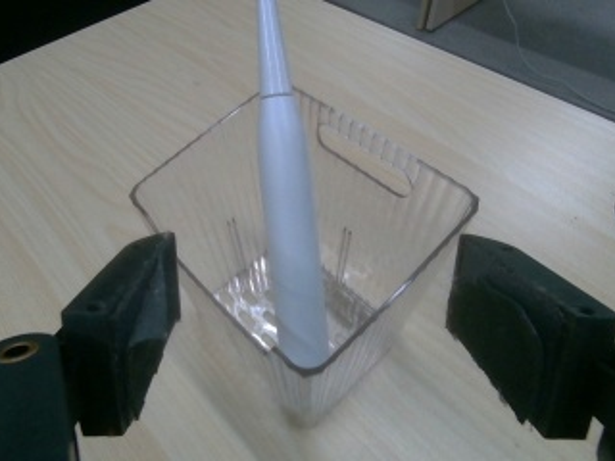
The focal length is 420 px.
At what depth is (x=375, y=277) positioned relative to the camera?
0.764 feet

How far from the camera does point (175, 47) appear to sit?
1.410 feet

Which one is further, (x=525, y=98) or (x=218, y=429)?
(x=525, y=98)

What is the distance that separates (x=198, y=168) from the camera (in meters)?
0.19

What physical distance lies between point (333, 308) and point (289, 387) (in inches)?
3.96

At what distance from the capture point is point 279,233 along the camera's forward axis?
0.17 metres

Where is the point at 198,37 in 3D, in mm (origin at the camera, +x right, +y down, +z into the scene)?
(-117, -209, 442)

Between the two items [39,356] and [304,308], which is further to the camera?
[304,308]

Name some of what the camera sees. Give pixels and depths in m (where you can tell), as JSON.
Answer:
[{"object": "clear ribbed container", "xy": [408, 206]}, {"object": "white toothbrush", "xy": [289, 231], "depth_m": 0.172}]

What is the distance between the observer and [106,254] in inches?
10.78

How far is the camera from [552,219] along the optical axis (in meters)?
0.30

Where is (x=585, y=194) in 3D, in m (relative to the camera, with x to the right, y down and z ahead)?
(0.199, -0.026, 0.314)

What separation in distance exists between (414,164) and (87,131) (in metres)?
0.30

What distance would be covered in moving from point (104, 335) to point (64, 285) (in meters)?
0.23

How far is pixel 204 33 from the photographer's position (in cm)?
44.5

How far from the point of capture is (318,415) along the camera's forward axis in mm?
192

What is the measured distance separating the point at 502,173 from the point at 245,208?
206 mm

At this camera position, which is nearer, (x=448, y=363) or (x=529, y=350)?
(x=529, y=350)
